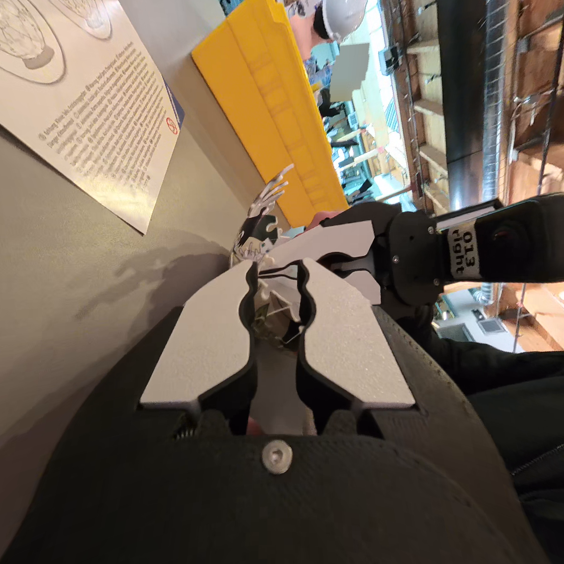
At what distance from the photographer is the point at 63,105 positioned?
115 mm

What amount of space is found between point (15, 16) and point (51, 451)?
17.6 cm

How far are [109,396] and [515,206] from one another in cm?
19.7

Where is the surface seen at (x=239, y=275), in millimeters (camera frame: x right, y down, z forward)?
(-19, -3, 109)

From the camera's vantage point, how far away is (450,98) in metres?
3.422

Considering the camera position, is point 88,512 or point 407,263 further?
point 407,263

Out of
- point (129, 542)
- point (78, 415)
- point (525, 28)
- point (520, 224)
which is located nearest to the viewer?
point (129, 542)

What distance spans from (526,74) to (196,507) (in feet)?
15.977

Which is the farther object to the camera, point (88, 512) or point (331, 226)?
point (331, 226)

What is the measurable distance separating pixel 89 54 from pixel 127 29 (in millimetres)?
58

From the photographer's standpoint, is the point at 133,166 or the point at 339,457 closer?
the point at 339,457

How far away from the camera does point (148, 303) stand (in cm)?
12.7

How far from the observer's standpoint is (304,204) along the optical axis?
0.400 m

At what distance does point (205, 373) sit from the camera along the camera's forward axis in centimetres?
6.9

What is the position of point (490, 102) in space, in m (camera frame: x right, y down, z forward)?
(2.456, -2.118, 2.993)

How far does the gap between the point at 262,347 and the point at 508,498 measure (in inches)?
7.41

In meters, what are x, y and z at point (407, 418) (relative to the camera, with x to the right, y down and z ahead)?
(0.030, 0.032, 0.059)

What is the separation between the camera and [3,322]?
77 millimetres

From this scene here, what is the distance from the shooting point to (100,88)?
0.453ft

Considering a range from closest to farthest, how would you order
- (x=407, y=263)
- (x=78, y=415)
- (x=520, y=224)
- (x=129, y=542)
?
(x=129, y=542)
(x=78, y=415)
(x=520, y=224)
(x=407, y=263)

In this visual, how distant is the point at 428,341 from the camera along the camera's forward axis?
362mm

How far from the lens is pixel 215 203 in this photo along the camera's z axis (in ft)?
0.725

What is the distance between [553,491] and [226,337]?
33.1 centimetres
